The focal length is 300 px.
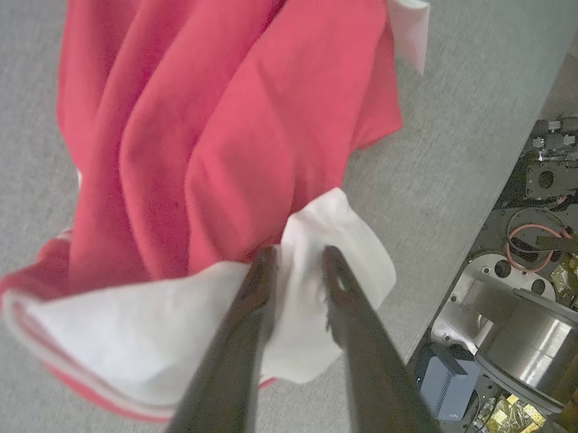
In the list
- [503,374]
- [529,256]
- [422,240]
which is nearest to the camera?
[422,240]

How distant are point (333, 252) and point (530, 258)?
485 mm

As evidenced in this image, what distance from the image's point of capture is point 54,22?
0.506 feet

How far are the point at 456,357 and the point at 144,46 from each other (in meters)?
0.496

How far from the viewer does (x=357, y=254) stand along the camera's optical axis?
0.118 metres

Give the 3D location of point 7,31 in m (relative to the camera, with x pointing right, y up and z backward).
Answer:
(-0.149, 0.098, -0.154)

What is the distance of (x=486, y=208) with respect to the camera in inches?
8.02

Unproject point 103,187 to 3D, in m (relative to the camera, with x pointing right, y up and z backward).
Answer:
(-0.071, 0.011, -0.114)

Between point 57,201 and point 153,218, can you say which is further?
point 57,201

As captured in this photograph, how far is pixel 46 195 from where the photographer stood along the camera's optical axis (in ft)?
0.534

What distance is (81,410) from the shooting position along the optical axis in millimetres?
179

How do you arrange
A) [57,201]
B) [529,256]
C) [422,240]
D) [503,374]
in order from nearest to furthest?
[57,201] → [422,240] → [503,374] → [529,256]

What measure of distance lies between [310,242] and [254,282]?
32 millimetres

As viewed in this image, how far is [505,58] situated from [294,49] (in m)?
0.164

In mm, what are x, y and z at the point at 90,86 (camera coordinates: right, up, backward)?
(-82, 54, -123)

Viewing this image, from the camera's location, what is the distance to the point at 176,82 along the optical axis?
0.369 ft

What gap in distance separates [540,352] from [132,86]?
1.424ft

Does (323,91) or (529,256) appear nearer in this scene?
(323,91)

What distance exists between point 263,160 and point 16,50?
15.5 centimetres

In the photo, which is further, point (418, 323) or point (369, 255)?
point (418, 323)

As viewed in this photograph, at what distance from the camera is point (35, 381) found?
175 millimetres

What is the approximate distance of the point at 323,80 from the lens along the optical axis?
0.113 m

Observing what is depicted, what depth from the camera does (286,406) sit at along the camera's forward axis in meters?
0.197
